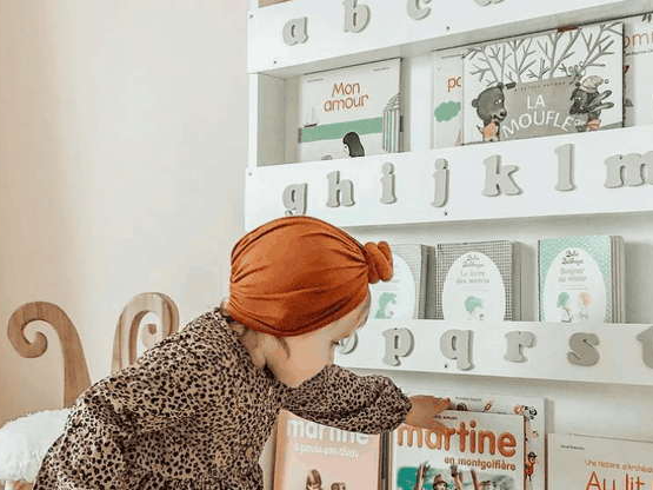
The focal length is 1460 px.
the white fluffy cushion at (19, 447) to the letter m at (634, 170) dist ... 1.0 m
